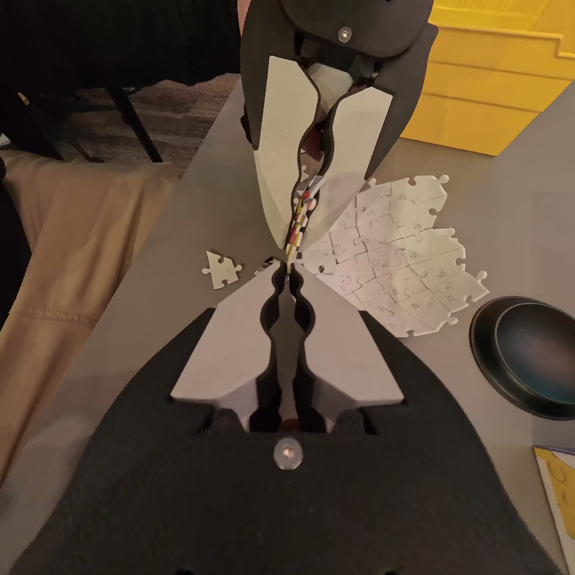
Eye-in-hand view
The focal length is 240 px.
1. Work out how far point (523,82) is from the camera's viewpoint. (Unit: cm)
20.8 cm.
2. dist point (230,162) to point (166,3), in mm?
126 mm.
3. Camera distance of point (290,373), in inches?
7.4 in.
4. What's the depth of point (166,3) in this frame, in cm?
18.0 cm.
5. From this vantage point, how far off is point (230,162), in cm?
28.5 cm.
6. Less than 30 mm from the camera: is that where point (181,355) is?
No.
